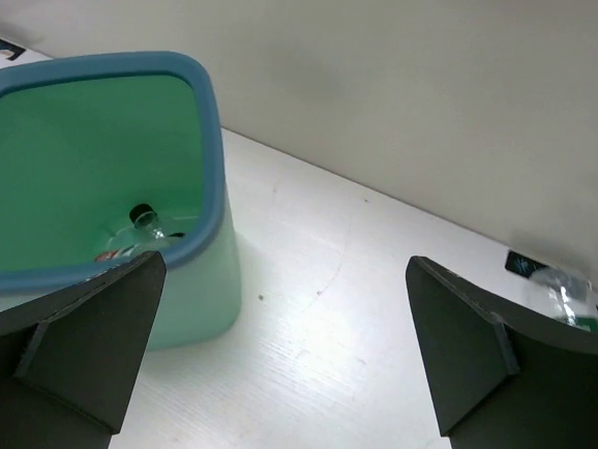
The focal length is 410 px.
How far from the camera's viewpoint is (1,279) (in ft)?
0.828

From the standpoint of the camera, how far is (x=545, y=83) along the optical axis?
1.222ft

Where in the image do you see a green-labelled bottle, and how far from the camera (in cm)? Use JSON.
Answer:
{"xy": [567, 298], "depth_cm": 50.8}

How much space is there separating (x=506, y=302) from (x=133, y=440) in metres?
0.464

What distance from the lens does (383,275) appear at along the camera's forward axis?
0.536 m

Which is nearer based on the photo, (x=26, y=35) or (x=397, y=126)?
(x=397, y=126)

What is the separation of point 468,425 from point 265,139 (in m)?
0.559

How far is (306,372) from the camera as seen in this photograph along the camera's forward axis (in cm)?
47.5

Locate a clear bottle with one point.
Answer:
(144, 227)

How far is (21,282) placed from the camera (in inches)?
9.92

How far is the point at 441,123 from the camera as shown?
455 mm

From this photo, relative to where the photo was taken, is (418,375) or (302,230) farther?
(302,230)

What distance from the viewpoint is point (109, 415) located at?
112 mm

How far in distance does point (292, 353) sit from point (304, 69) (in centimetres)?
33.7

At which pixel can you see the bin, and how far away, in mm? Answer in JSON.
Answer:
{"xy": [200, 288], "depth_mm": 341}

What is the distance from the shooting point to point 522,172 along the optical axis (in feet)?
1.511

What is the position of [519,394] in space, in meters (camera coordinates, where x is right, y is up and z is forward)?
(0.039, -0.030, 0.072)

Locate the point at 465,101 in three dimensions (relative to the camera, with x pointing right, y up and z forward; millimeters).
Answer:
(175, 129, 422)

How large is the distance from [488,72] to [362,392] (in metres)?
0.367

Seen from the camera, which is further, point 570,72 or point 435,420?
point 435,420
